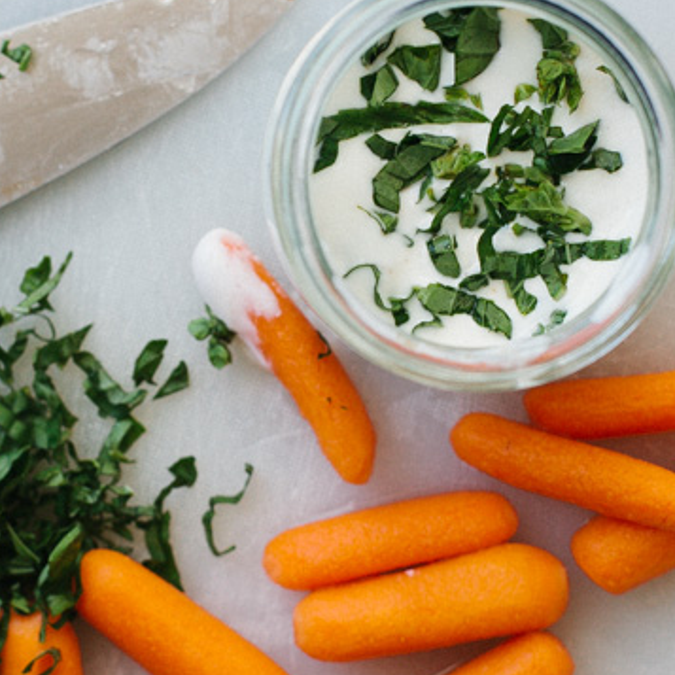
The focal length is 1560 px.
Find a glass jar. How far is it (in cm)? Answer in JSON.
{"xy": [356, 299], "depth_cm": 28.6}
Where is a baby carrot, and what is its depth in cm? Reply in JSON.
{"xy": [388, 537], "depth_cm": 30.9}
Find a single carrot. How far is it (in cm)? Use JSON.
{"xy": [433, 605], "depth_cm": 30.5}
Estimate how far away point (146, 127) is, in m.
0.320
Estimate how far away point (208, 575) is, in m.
0.321
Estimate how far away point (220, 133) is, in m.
0.320
